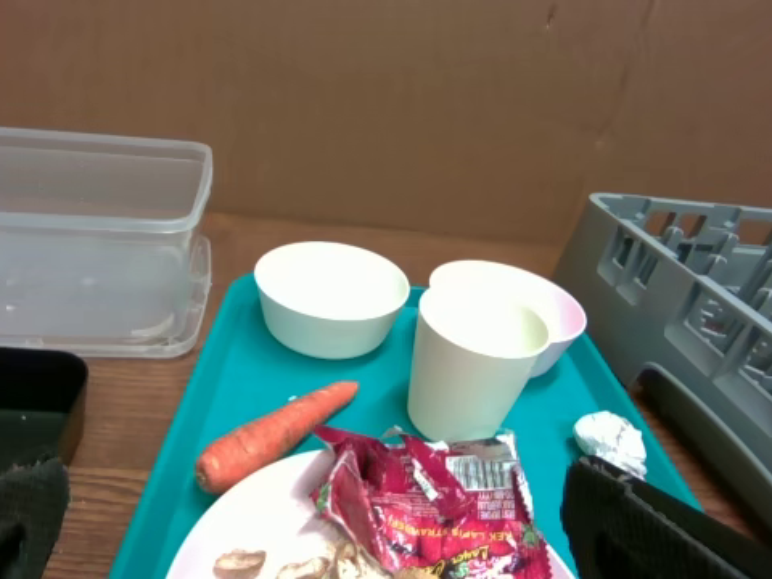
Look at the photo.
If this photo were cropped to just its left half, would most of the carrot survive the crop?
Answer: yes
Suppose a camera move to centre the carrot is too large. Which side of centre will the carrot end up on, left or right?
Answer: right
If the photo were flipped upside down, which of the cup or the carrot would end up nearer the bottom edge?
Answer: the cup
